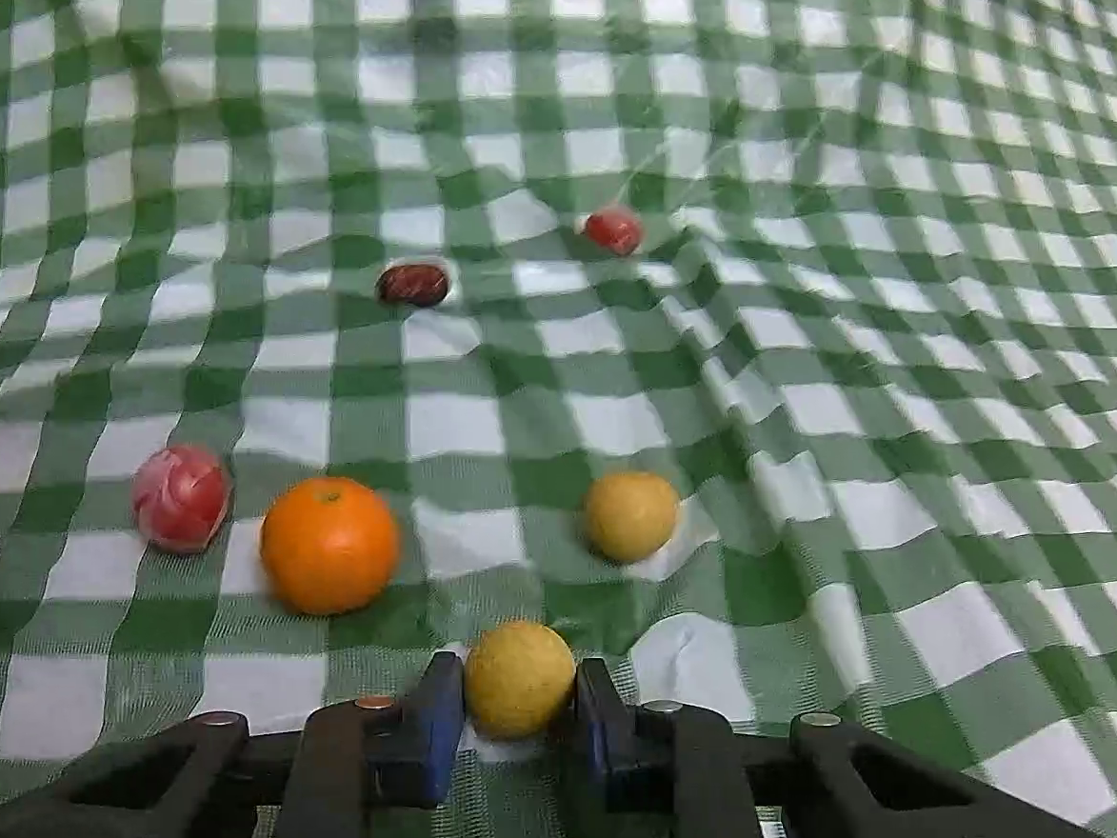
Estimate the small orange near (x=328, y=536)'s real width, not how big it looks in the image.
A) 3.8 cm
B) 2.4 cm
C) 1.5 cm
D) 6.0 cm
A
Which is nearest the camera out of the yellow round fruit near (x=518, y=674) and the small orange near (x=328, y=536)?
A) the yellow round fruit
B) the small orange
A
